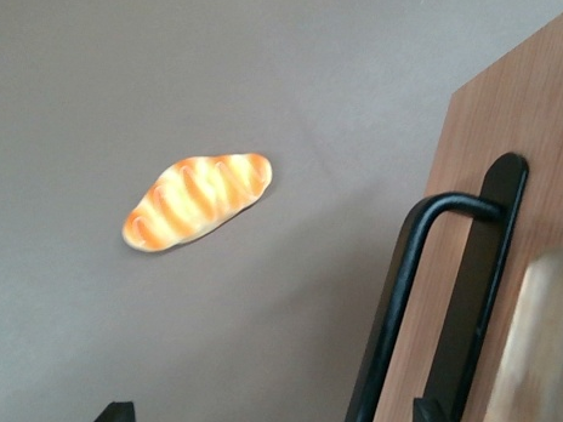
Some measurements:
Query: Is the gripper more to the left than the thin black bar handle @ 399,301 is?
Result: yes
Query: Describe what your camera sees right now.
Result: A bread-like item with orange and pale yellow stripes lies on a plain grey surface. On the right is a wood-grain panel with a black bar handle, and a blurry pale wooden-looking object sits at the right edge. Small dark tips, probably your gripper's, show along the bottom edge.
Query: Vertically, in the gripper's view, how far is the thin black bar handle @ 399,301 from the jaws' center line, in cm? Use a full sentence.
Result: For the arm to point straight at the thin black bar handle @ 399,301, its up/down shift in the gripper's own frame is 2.8 cm up.
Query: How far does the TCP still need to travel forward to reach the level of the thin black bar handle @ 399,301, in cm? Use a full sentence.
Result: The forward offset of the thin black bar handle @ 399,301 from the gripper's fingertips along the tool axis is 0.9 cm.
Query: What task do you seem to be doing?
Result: You may be about to pick up the bread-like item or use the black handle, but the photo doesn't make clear which.
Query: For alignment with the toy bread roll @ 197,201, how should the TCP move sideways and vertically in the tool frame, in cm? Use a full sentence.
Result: The gripper is lined up with the toy bread roll @ 197,201 once it moves 7.5 cm to the left and 4.2 cm up.
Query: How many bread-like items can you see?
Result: Just one.
